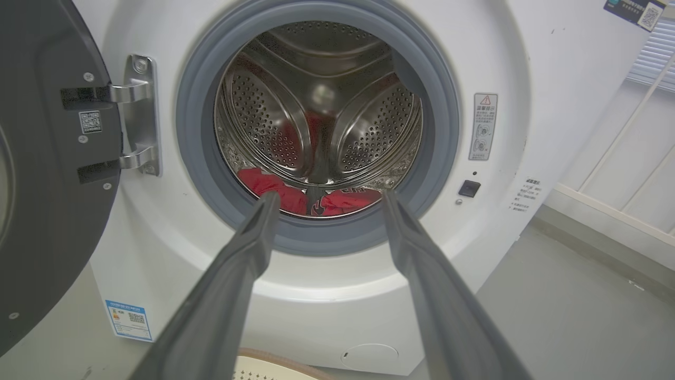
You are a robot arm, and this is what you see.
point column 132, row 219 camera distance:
13.4 inches.
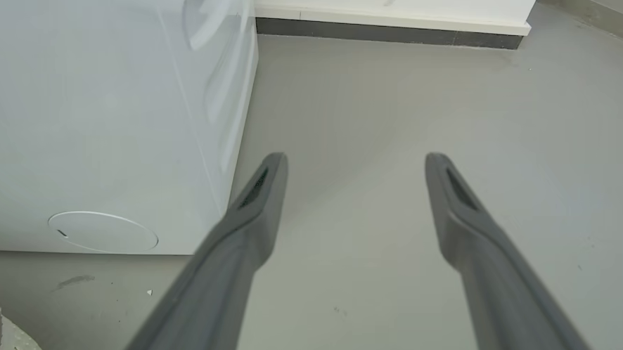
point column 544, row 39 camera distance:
35.4 inches.
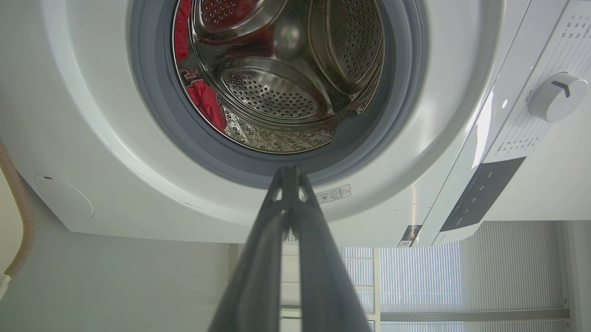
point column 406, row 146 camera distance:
12.0 inches.
